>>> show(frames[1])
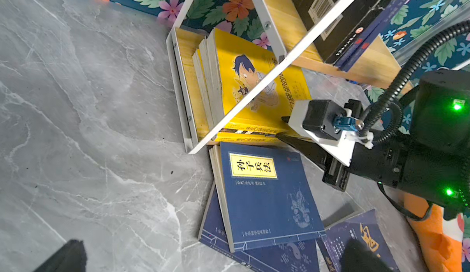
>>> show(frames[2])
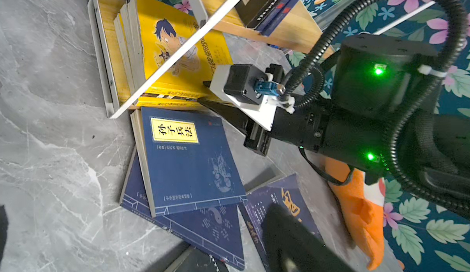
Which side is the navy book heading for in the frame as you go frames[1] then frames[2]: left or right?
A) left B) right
A) left

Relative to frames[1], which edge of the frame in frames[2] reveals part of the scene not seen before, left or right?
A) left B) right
B) right

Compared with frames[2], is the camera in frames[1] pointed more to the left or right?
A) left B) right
A) left

